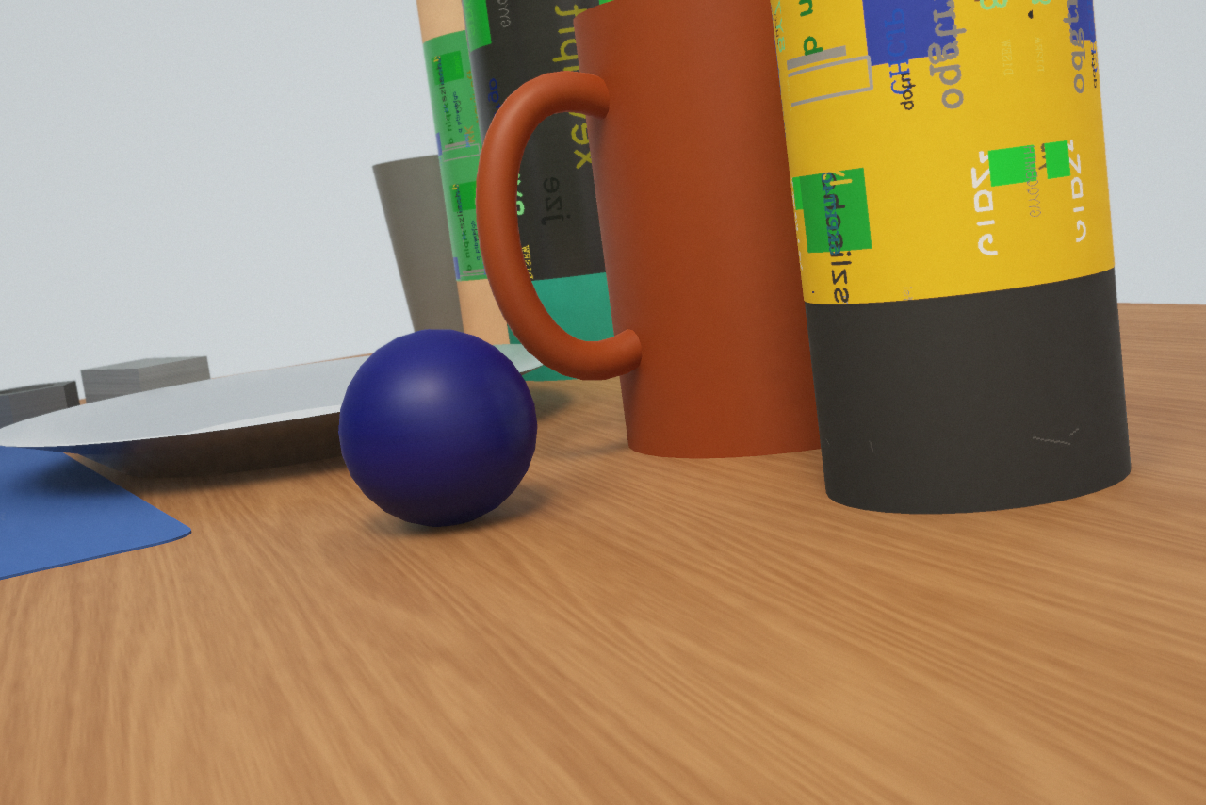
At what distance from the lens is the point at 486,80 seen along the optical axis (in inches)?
21.85

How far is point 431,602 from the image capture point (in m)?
0.25

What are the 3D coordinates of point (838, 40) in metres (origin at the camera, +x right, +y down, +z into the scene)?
(0.043, -0.066, 0.256)

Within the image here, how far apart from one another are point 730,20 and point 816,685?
19.3 centimetres

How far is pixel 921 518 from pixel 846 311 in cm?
4.1

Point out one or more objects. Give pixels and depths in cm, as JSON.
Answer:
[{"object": "ball", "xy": [437, 427], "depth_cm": 28.7}, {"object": "plate", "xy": [212, 413], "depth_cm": 52.6}]

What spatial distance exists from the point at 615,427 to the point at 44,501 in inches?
6.66

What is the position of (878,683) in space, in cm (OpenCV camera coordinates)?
(3.5, 3.5, 17.8)

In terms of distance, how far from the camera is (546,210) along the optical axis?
0.55 m

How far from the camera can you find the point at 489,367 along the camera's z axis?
0.30 meters

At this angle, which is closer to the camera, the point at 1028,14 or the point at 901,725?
the point at 901,725

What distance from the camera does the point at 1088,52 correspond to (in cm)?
25.9

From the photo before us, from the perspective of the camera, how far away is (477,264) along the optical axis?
645 mm

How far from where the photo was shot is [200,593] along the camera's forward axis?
0.907 ft

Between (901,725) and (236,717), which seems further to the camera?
(236,717)

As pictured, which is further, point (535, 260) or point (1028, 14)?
point (535, 260)

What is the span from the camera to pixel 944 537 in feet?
0.80

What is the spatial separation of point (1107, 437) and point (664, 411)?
0.12 metres
